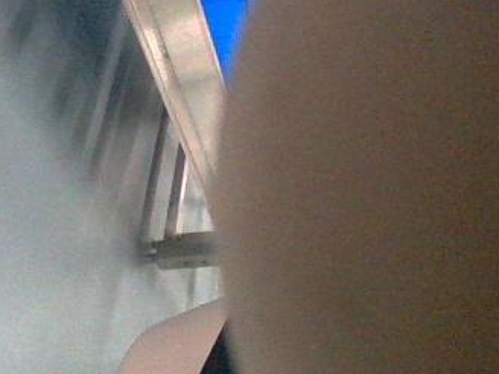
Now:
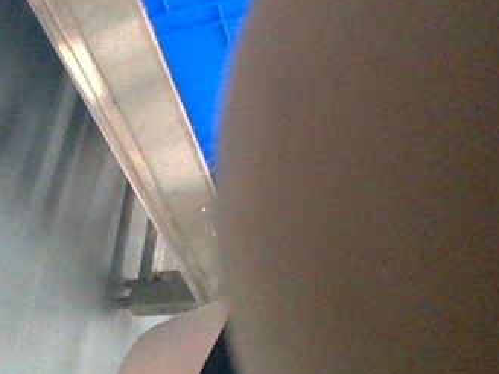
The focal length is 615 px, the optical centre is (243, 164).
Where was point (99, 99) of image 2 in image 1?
[154, 54]
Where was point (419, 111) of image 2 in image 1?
on the gripper
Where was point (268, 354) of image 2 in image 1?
on the gripper
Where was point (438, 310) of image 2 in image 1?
on the gripper
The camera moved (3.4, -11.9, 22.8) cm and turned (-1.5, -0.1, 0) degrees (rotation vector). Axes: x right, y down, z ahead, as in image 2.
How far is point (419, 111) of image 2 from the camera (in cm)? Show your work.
Match in image 1: it moves with the camera, so can't triangulate
Depth ≈ 5.3 cm
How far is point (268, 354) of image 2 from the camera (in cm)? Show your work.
Match in image 1: it moves with the camera, so can't triangulate
Depth ≈ 6.8 cm
